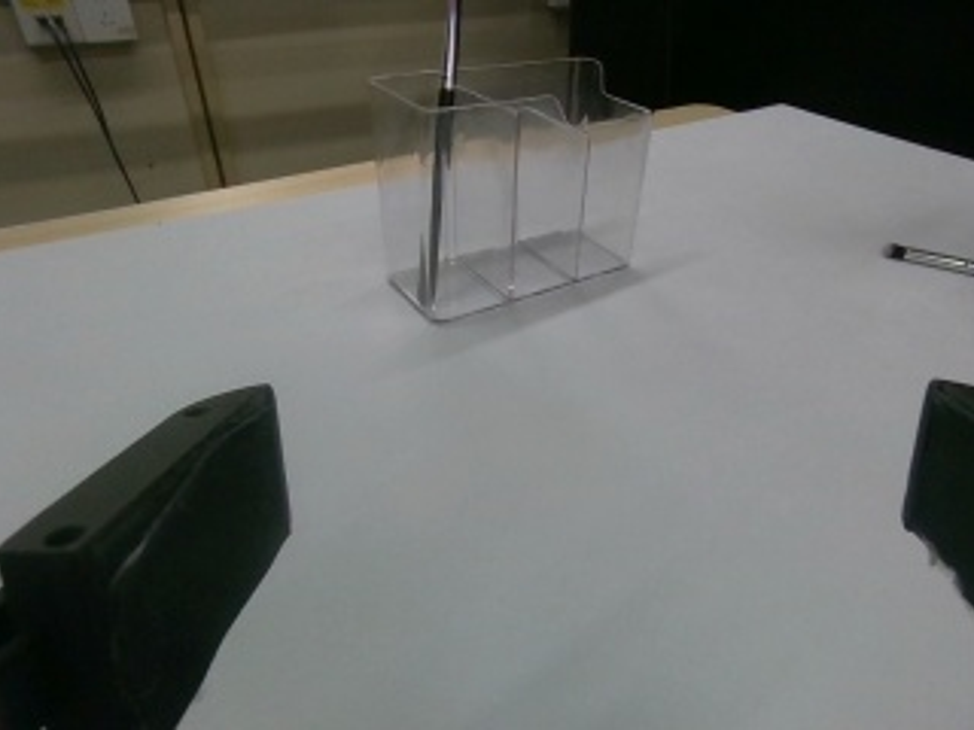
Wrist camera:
Grasp planning: width of the organizer?
1: 13.0 cm
2: 22.8 cm
-> 1
I'd like the distance from the camera to the organizer.
1: 20.3 cm
2: 41.2 cm
3: 14.3 cm
4: 29.0 cm
-> 4
